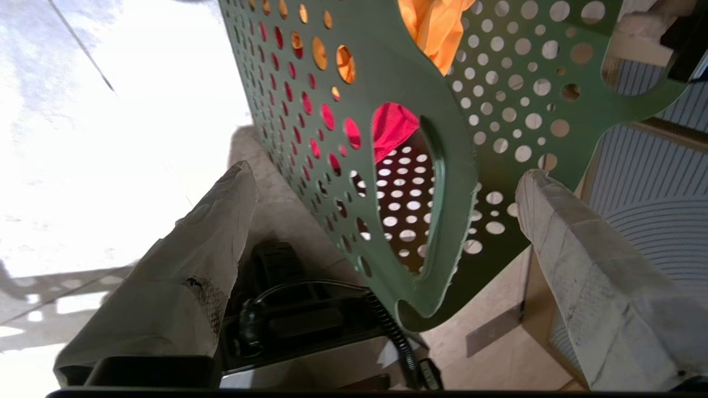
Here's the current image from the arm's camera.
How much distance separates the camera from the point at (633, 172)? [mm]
685
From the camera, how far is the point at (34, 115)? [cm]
39.8
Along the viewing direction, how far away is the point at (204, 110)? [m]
0.483
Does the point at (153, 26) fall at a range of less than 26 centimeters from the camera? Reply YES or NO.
NO.
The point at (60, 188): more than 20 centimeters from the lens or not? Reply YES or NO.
YES.
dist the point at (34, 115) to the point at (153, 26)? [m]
0.165
